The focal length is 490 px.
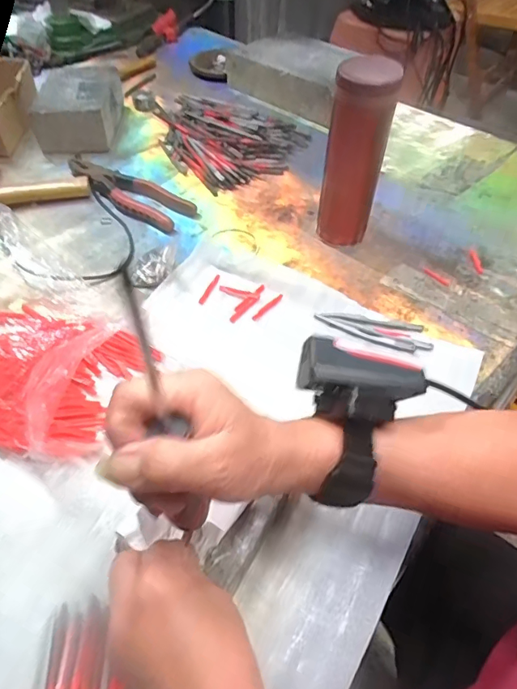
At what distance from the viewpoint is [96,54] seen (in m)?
0.965

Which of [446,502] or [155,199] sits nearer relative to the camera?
[446,502]

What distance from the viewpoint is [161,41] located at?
3.250ft

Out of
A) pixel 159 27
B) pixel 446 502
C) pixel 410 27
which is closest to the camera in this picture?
pixel 446 502

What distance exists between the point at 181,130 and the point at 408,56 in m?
1.005

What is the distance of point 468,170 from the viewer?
69.0cm

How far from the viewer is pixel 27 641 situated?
0.316 meters

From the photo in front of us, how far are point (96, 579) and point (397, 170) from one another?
0.614m

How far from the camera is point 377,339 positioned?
47.7 centimetres

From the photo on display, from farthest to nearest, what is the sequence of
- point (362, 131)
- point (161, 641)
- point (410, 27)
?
point (410, 27)
point (362, 131)
point (161, 641)

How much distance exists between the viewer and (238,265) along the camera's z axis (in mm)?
542

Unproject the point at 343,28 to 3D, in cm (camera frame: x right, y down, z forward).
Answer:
(23.8, -87.9, 135.7)

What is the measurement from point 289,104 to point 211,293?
45.2 centimetres

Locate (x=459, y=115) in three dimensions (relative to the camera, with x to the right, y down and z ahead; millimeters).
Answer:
(829, -947, 2016)

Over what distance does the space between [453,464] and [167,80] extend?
0.870m

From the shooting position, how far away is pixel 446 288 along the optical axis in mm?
527

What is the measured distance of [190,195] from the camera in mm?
636

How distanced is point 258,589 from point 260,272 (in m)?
0.317

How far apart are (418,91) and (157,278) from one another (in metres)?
1.308

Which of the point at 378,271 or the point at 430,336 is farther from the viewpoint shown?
the point at 378,271

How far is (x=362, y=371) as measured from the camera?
0.925 ft

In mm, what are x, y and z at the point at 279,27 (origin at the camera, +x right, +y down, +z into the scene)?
(77, -1139, 1755)

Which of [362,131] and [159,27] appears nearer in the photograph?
[362,131]
